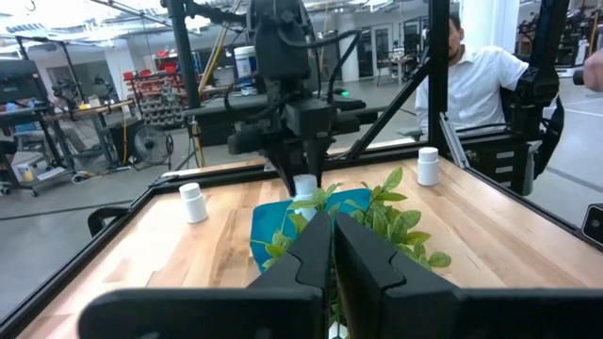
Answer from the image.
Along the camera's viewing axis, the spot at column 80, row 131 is 362.0 cm out.
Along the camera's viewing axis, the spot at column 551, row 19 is 69.1 cm out.
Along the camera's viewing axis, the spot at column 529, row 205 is 51.8 cm out.
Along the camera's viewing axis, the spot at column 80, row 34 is 374.6 cm out.
